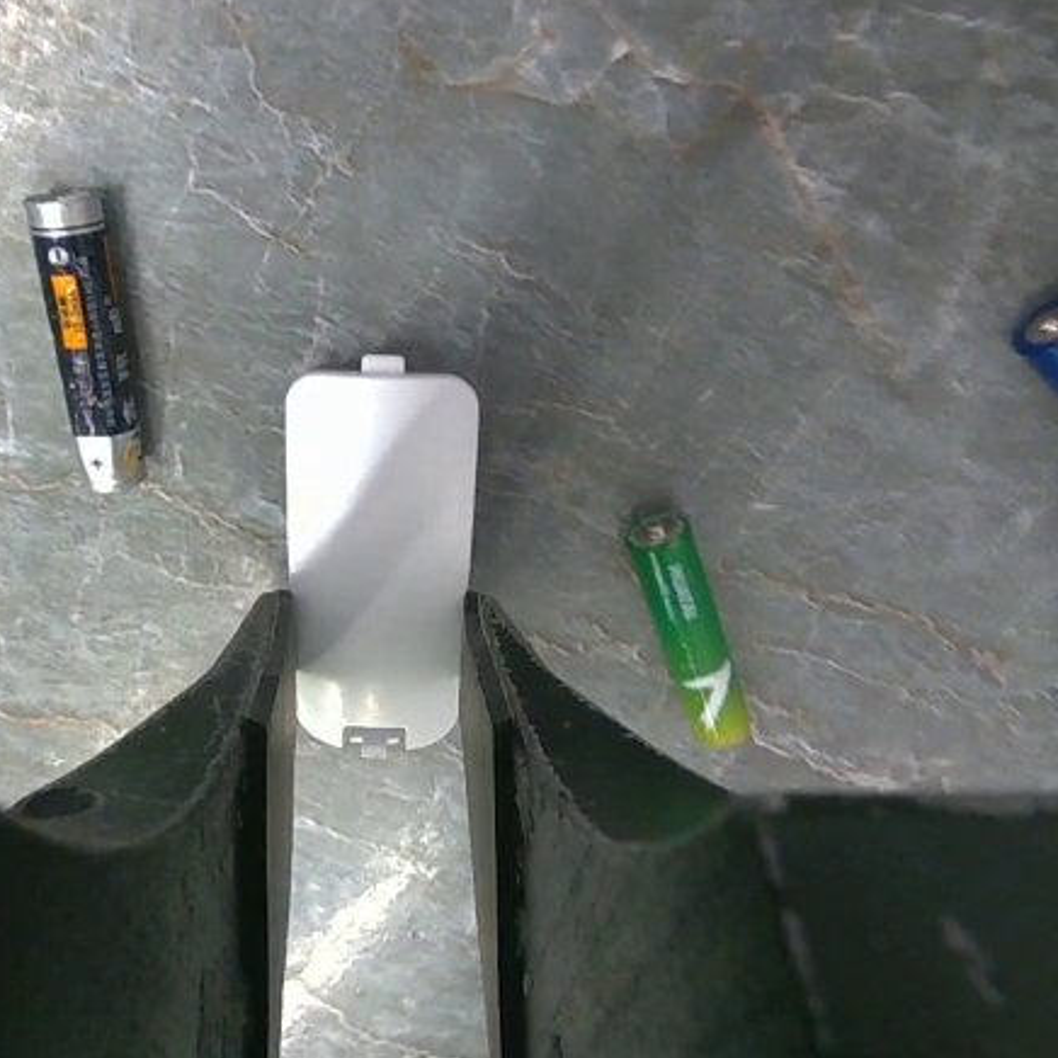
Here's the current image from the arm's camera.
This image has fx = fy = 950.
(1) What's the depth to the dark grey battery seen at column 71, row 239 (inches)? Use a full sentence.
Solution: The range from the camera to the dark grey battery seen at column 71, row 239 is 4.9 in.
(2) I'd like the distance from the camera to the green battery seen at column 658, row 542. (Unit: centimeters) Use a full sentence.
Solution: The green battery seen at column 658, row 542 sits 14.5 cm from the camera.
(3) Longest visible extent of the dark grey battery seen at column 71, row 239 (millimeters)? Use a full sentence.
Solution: The estimate for the length of the dark grey battery seen at column 71, row 239 is 41 mm.
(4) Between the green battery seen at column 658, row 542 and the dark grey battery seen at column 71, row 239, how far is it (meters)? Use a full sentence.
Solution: The distance separating the dark grey battery seen at column 71, row 239 and the green battery seen at column 658, row 542 is roughly 0.095 m.
